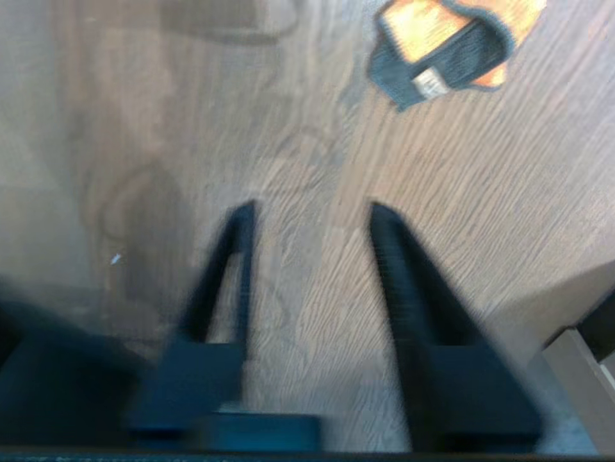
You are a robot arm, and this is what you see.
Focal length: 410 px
Operator: How far off is the cloth at pixel (x=450, y=47) from whoever took this picture?
(a) 0.137 meters (b) 1.388 meters (c) 0.296 meters (d) 0.641 meters
Robot: (c)
Operator: What is the depth value of the spot at pixel (x=511, y=346)?
(a) 0.592 meters (b) 1.043 meters (c) 1.840 meters (d) 0.335 meters
Robot: (a)
Operator: What's the distance from my viewpoint to the spot at pixel (x=583, y=421)?
(a) 0.249 meters (b) 0.522 meters
Robot: (b)
Operator: Roughly how far is the cloth at pixel (x=450, y=47) from the spot at pixel (x=583, y=421) in the actual scene?
(a) 0.490 meters (b) 0.697 meters (c) 0.993 meters
Robot: (a)
Operator: How far does the camera sit from the spot at pixel (x=402, y=76)?
(a) 0.162 meters (b) 0.687 meters (c) 0.334 meters
Robot: (c)
Operator: distance from the spot at pixel (x=402, y=76) to the spot at pixel (x=296, y=102)?
(a) 0.044 meters (b) 0.063 meters (c) 0.090 meters
Robot: (c)
